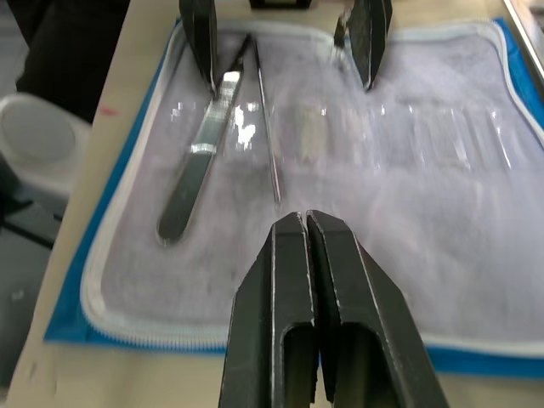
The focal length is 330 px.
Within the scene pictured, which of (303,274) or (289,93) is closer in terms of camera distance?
(303,274)

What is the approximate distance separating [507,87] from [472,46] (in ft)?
0.110

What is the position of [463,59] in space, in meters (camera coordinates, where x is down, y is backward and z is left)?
(-0.078, -0.180, -0.105)

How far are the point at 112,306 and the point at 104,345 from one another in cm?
1.2

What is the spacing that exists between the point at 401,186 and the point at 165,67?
124 millimetres

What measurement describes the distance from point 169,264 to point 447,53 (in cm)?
18.1

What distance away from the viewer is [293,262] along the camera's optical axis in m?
0.068

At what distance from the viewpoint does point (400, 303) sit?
0.062 meters

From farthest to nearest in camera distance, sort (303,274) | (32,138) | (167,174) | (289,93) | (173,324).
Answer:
1. (32,138)
2. (289,93)
3. (167,174)
4. (173,324)
5. (303,274)

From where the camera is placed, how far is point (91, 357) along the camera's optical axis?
101mm

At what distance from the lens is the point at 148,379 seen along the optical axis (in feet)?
0.327

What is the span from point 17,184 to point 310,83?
10.16 inches

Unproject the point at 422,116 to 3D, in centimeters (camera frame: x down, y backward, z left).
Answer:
(-4.0, -15.7, -7.1)

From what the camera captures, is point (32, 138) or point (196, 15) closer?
point (196, 15)

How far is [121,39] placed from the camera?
0.585 ft

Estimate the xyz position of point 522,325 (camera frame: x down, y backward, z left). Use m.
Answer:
(0.041, -0.108, -0.082)

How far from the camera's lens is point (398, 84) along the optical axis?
0.166 metres

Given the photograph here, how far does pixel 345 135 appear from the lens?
0.150 metres

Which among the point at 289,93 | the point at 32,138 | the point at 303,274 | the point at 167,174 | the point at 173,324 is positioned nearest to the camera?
the point at 303,274

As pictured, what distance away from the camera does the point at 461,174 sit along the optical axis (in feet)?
0.460

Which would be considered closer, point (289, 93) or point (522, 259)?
point (522, 259)

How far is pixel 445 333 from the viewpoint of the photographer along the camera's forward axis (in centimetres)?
10.6

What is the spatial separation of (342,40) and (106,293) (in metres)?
0.168
